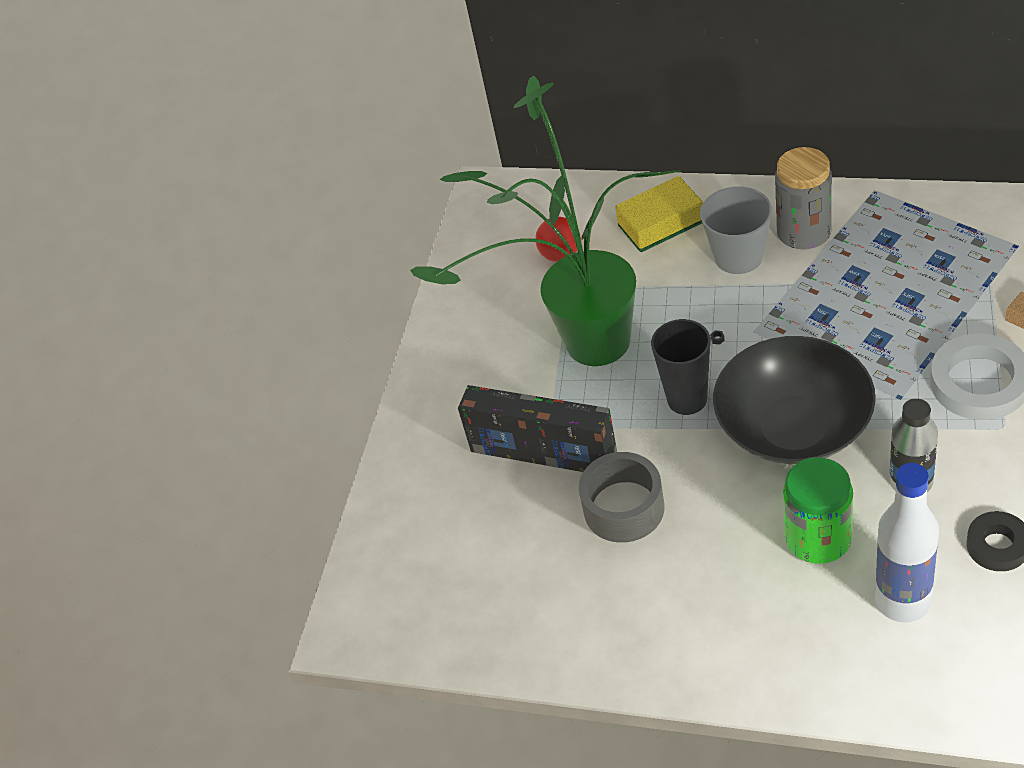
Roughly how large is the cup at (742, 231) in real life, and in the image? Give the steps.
Real span ≈ 11.2 cm
Opposite edges: (728, 187), (754, 268)
Apparent span = √((754 - 728)² + (268 - 187)²) = 85 px
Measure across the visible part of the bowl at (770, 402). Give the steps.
Real span ≈ 18.7 cm
Opposite edges: (715, 414), (872, 383)
Apparent span = √((872 - 715)² + (414 - 383)²) = 160 px
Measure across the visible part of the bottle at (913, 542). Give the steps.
Real span ≈ 5.8 cm
Opposite edges: (878, 541), (937, 544)
Apparent span = √((937 - 878)² + (544 - 541)²) = 59 px
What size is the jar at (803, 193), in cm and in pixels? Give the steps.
Real span ≈ 13.4 cm
Opposite edges: (803, 147), (803, 248)
Apparent span = 248 - 147 = 101 px
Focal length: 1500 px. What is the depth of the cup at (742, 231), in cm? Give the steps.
Distance = focal length × real span / apparent span = 1500 × 11.2 / 85 = 197.6 cm
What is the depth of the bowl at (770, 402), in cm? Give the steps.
Distance = focal length × real span / apparent span = 1500 × 18.7 / 160 = 175.3 cm
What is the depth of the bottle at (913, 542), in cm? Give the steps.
Distance = focal length × real span / apparent span = 1500 × 5.8 / 59 = 147.5 cm
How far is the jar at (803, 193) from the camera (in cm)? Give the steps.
Distance = focal length × real span / apparent span = 1500 × 13.4 / 101 = 199.0 cm
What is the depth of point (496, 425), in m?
1.79
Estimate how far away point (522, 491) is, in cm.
180.7
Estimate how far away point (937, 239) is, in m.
1.96
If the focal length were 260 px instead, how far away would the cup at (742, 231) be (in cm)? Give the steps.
Distance = focal length × real span / apparent span = 260 × 11.2 / 85 = 34.3 cm
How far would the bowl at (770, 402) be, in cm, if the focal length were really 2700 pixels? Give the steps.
Distance = focal length × real span / apparent span = 2700 × 18.7 / 160 = 315.6 cm
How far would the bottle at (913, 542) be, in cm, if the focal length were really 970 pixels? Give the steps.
Distance = focal length × real span / apparent span = 970 × 5.8 / 59 = 95.4 cm
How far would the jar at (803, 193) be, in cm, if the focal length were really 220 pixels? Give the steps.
Distance = focal length × real span / apparent span = 220 × 13.4 / 101 = 29.2 cm
